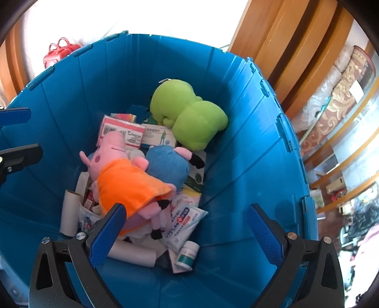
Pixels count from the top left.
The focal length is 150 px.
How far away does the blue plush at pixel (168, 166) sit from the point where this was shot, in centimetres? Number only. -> 27.6
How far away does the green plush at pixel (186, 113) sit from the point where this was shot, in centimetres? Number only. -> 32.1
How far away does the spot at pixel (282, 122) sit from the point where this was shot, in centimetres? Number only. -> 15.4
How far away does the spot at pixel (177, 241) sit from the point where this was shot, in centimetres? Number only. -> 26.5
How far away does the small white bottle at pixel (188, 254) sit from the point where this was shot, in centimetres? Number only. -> 24.3
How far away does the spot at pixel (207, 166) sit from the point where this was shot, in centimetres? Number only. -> 40.0
